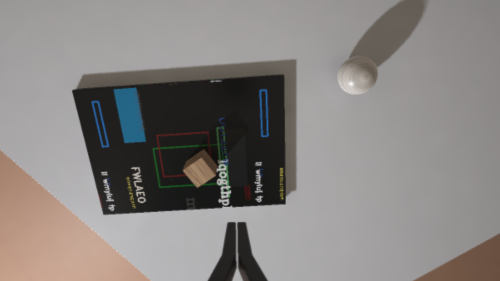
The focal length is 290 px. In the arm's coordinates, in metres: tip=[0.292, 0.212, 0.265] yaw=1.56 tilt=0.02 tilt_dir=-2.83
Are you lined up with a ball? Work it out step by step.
Ball: at (357, 75)
Spot straight below the gripper: (236, 126)
Offset right in the image ≈ 0.122 m
Offset up in the image ≈ 0.059 m
Image right, in the arm's axes = (cos(yaw), sin(yaw)) = (cos(1.56), sin(1.56)) = (0.011, 1.000)
Image up, in the arm's axes = (-sin(yaw), cos(yaw)) = (-1.000, 0.011)
Move = offset right × image right + offset up × image up = 0.122 × (0.011, 1.000) + 0.059 × (-1.000, 0.011) = (-0.058, 0.123) m
Goal = tip + move = (0.292, 0.212) + (-0.058, 0.123) = (0.234, 0.335) m
Length of the move = √((-0.058)² + 0.123²) = 0.136 m
Lined up (within 0.02 m)? 0.136 ≥ 0.02, so no
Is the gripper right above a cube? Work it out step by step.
Cube: at (200, 168)
Spot straight below the gripper: (236, 126)
Offset right in the image ≈ -0.041 m
Offset up in the image ≈ -0.041 m
Image right, in the arm's axes = (cos(yaw), sin(yaw)) = (cos(1.56), sin(1.56)) = (0.011, 1.000)
Image up, in the arm's axes = (-sin(yaw), cos(yaw)) = (-1.000, 0.011)
Move = offset right × image right + offset up × image up = -0.041 × (0.011, 1.000) + (-0.041) × (-1.000, 0.011) = (0.041, -0.041) m
Goal = tip + move = (0.292, 0.212) + (0.041, -0.041) = (0.333, 0.171) m
Length of the move = √(0.041² + (-0.041)²) = 0.058 m
Lined up (within 0.02 m)? 0.058 ≥ 0.02, so no
